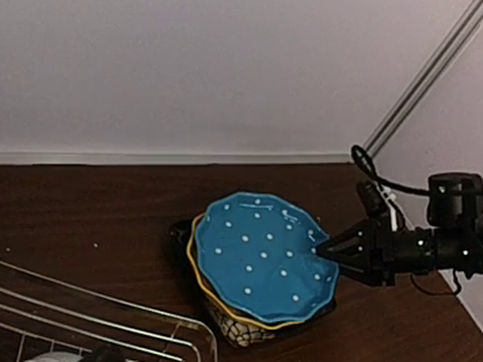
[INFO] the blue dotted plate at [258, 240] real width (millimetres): 198
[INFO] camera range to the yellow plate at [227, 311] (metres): 0.493
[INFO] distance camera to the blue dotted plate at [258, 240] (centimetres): 59.5
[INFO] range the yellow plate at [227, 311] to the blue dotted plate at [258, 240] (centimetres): 12.3
